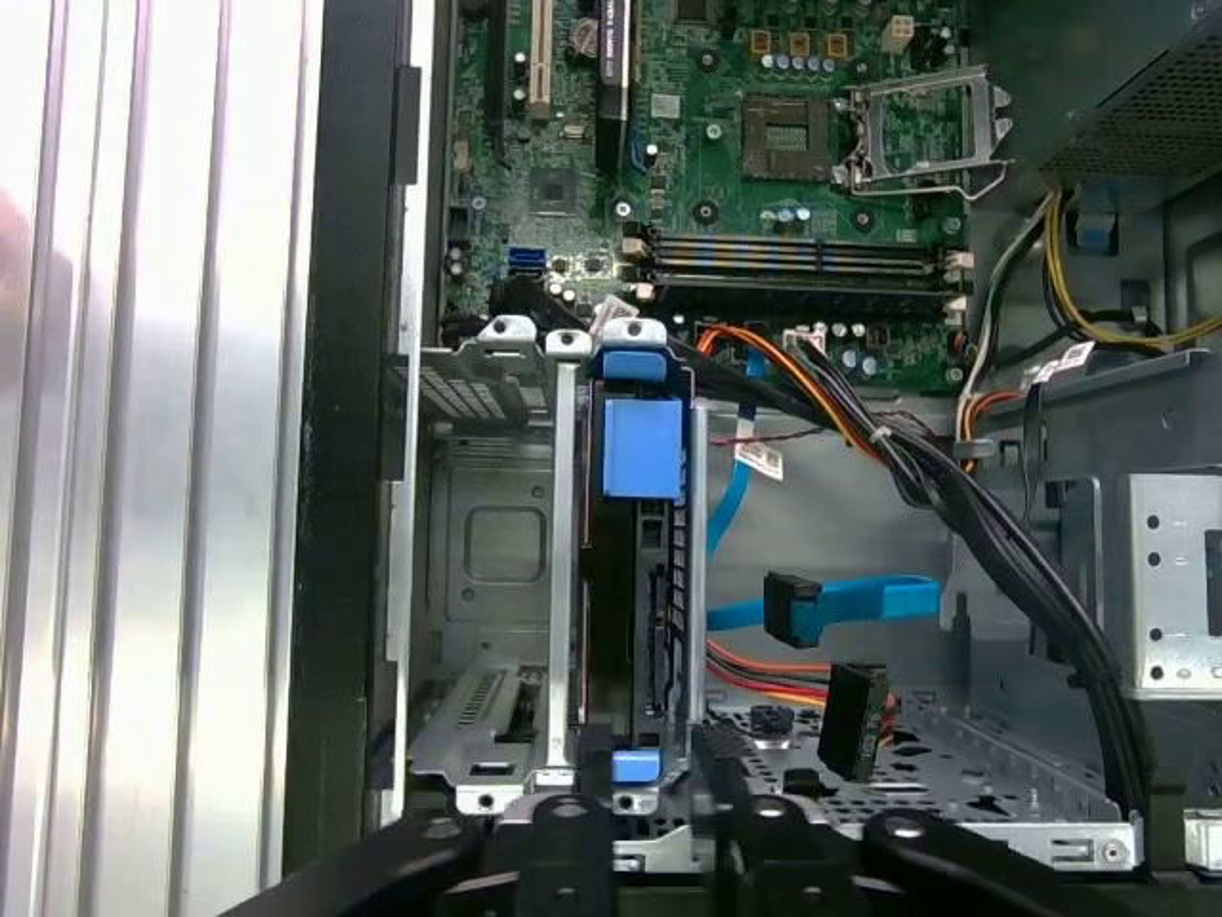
Which direction, right or left, would you tug the black power plug to get it nearer the middle of the image? Return JSON. -> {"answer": "left"}
If the metal drive cage and the black power plug traded places in a tray, with the black power plug moving to where the metal drive cage is, which way in the image would the black power plug move, left or right? Return JSON. -> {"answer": "left"}
In a depth image where larger numbers mean farther from the camera, which would have the larger value, the metal drive cage or the black power plug? Return JSON. -> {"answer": "the metal drive cage"}
If you rotated this photo by 180 degrees, would the metal drive cage be the higher of the two, compared with the black power plug? Return JSON. -> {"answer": "no"}
In a re-render with exponential distance fog, which would show weaker contrast, the metal drive cage or the black power plug? Return JSON. -> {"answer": "the metal drive cage"}
